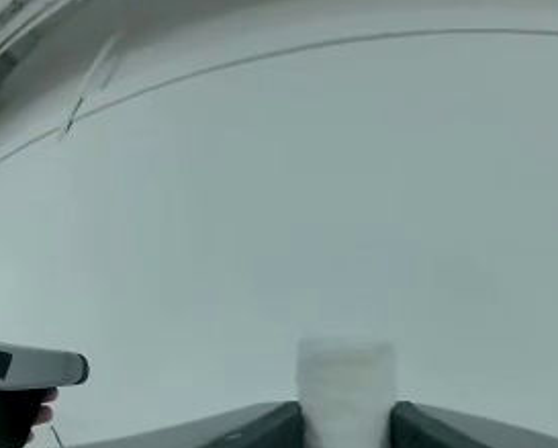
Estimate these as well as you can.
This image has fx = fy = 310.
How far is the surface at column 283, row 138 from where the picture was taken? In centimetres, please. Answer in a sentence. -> In camera coordinates, the surface at column 283, row 138 has a depth of 80.8 centimetres.
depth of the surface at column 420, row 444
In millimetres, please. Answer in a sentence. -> From where the picture was taken, the surface at column 420, row 444 is about 77 millimetres away.
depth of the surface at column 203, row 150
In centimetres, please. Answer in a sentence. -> The camera is separated from the surface at column 203, row 150 by 90.2 centimetres.
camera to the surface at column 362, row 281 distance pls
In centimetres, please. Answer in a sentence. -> In this image, the depth of the surface at column 362, row 281 is roughly 55.9 centimetres.
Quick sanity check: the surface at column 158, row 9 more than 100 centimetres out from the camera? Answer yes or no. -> Yes
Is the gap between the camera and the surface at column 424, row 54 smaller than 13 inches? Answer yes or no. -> No
